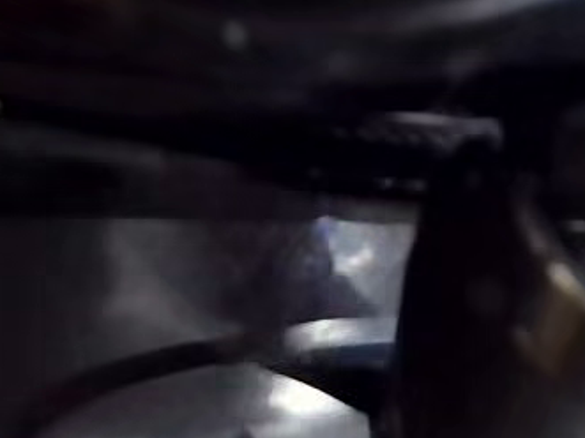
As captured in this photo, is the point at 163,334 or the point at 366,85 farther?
the point at 163,334

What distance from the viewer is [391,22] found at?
49 millimetres

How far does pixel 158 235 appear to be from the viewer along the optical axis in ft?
0.232

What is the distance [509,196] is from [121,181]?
4.4cm

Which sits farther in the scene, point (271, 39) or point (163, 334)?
point (163, 334)

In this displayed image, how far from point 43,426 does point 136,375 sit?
0.014 m

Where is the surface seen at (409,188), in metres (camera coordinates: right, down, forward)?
(0.017, -0.004, 0.077)

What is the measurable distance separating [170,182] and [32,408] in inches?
1.32

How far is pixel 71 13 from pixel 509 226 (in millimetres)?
45

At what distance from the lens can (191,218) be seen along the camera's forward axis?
7.2 centimetres

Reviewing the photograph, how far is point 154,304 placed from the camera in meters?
0.074

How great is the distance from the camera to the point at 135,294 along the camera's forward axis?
0.236ft

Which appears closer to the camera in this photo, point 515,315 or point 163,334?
point 515,315

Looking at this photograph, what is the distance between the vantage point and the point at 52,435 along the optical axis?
71mm

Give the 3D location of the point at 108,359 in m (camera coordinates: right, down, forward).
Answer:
(-0.025, 0.020, 0.072)

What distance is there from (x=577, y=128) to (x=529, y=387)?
0.086ft

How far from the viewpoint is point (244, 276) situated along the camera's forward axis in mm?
78

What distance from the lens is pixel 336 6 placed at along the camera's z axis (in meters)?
0.049

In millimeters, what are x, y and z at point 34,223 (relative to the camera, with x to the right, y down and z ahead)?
(-30, 1, 62)

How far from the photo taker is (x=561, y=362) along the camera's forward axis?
0.048 metres
